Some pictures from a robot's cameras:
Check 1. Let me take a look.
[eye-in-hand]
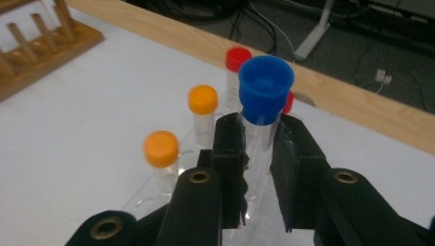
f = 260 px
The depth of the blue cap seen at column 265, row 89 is 0.073 meters.
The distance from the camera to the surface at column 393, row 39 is 1.507 meters.
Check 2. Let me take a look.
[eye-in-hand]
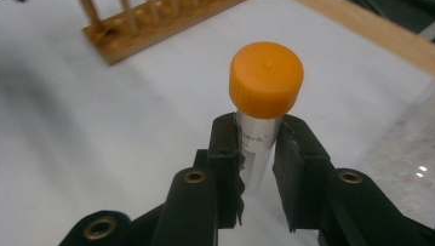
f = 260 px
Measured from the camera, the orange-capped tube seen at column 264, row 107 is 0.071 meters away.
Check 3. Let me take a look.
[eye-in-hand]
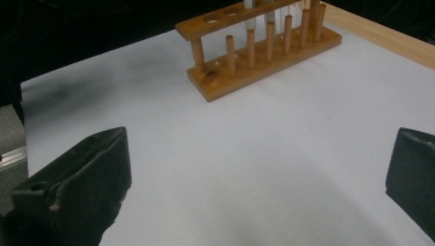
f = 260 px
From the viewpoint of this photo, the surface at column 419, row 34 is 1.374 meters away.
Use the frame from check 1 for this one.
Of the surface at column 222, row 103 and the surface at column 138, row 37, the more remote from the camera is the surface at column 138, row 37.
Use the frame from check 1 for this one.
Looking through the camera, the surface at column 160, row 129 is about 0.319 meters away.
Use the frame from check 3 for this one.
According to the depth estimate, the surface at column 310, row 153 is 0.275 meters from the camera.
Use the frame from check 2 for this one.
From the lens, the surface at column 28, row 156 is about 0.253 meters away.
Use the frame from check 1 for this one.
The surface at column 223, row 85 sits 0.367 meters from the camera.
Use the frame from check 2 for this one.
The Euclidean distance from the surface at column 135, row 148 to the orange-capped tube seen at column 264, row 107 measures 0.208 meters.
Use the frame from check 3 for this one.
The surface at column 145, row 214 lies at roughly 0.252 meters from the camera.
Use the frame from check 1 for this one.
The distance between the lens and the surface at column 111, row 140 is 0.309 meters.
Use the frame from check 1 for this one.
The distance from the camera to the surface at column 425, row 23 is 1.607 meters.
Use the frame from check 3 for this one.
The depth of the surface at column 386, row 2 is 1.270 meters.
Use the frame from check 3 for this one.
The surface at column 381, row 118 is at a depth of 0.295 meters.
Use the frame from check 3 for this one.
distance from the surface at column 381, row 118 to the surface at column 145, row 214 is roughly 0.277 meters
